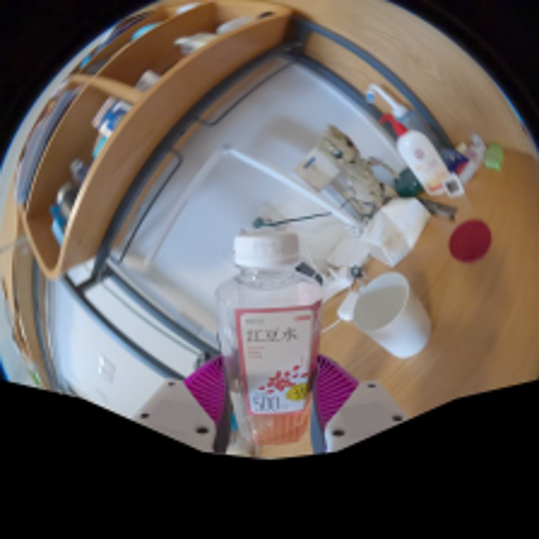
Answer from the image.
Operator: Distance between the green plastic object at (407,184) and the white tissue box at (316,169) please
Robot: 22.1 cm
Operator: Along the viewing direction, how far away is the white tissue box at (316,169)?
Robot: 43.8 cm
